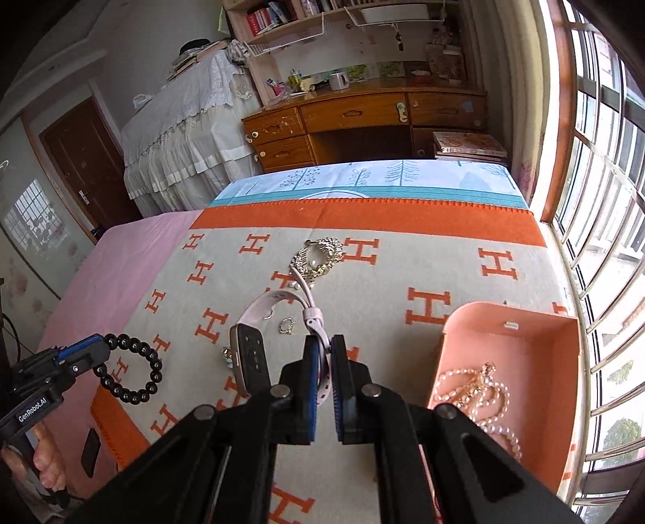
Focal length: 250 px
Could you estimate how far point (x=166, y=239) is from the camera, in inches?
Point (x=166, y=239) sits about 31.2 inches away.
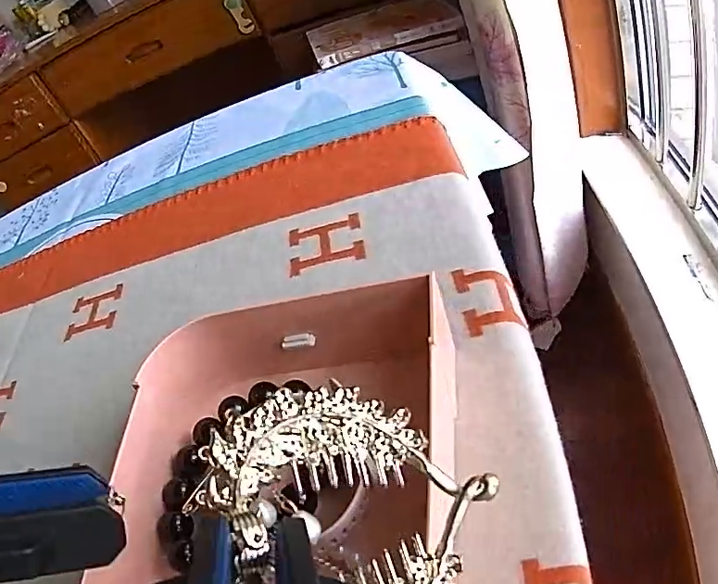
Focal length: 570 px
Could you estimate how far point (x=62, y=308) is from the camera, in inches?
Point (x=62, y=308) sits about 15.4 inches away.
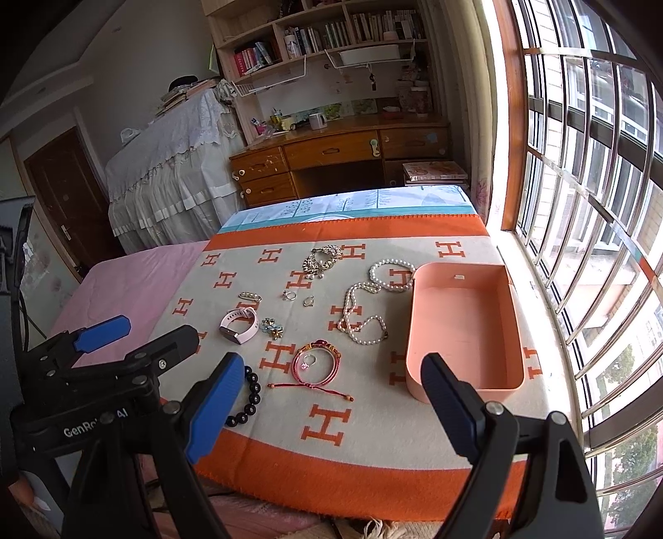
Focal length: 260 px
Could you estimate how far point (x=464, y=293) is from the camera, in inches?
Point (x=464, y=293) sits about 12.7 inches away.
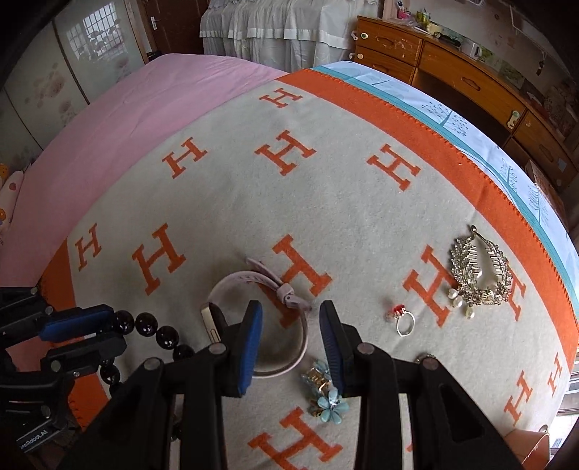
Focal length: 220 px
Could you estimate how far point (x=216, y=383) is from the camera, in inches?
Point (x=216, y=383) sits about 2.5 inches away.
